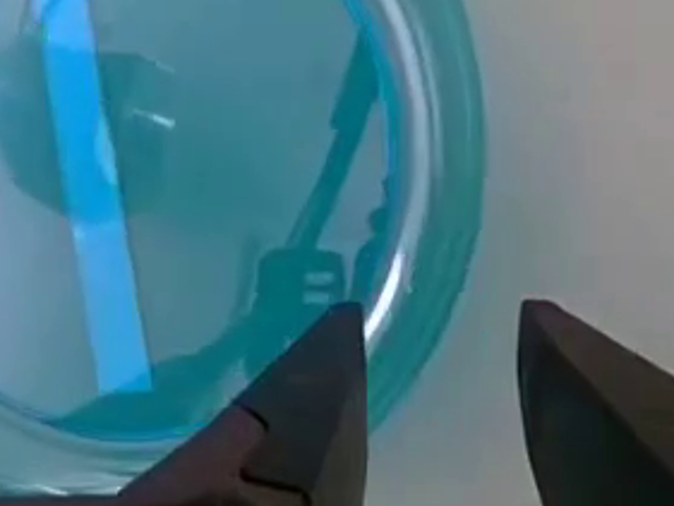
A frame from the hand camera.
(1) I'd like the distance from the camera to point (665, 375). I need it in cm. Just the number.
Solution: 8
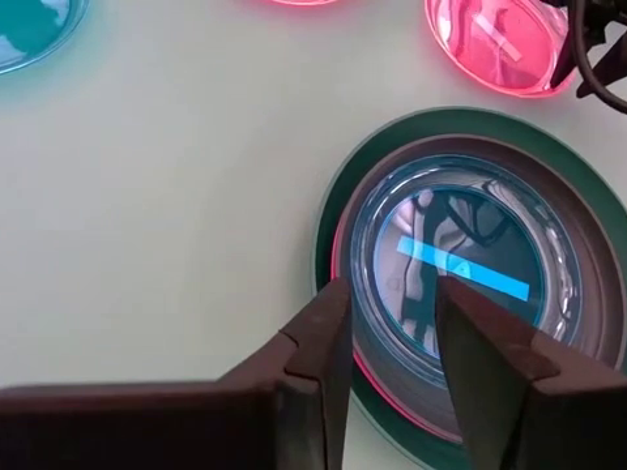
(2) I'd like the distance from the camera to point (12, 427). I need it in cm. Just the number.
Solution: 4
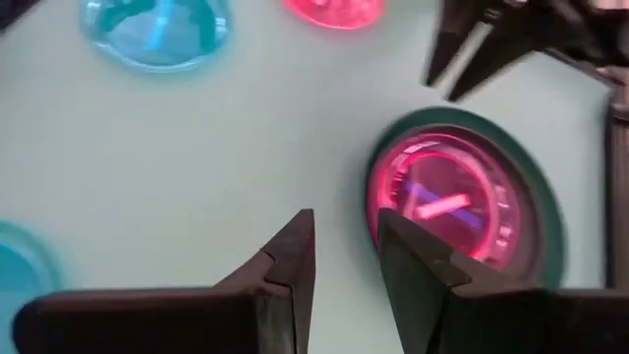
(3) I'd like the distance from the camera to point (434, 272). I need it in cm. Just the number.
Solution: 6
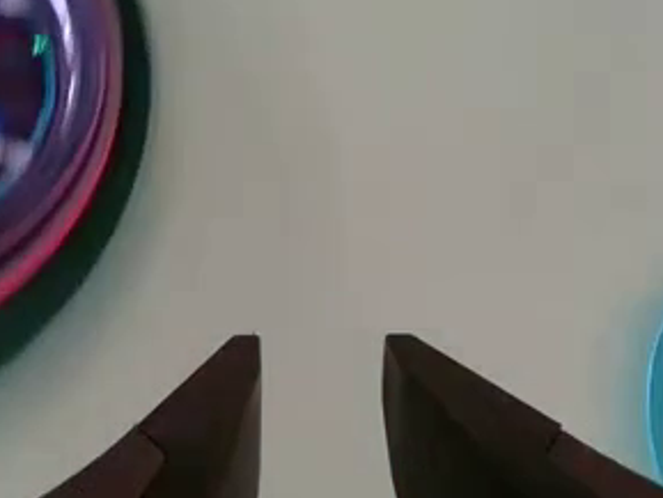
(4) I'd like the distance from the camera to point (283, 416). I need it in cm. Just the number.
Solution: 26
